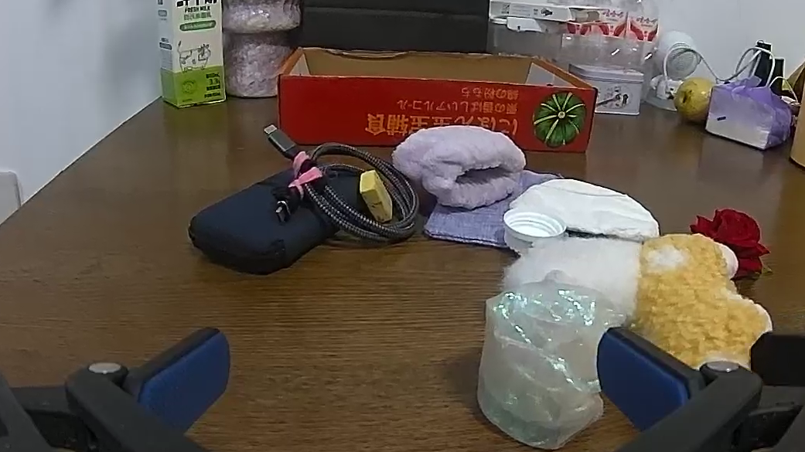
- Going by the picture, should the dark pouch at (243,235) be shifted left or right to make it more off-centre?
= left
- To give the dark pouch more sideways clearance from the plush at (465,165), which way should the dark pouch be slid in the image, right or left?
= left
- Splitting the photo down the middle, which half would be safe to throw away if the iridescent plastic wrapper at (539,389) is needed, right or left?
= left
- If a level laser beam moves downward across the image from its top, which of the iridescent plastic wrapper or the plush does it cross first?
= the plush
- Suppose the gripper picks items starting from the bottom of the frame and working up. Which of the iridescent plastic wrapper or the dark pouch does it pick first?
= the iridescent plastic wrapper
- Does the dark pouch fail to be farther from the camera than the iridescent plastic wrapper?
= no
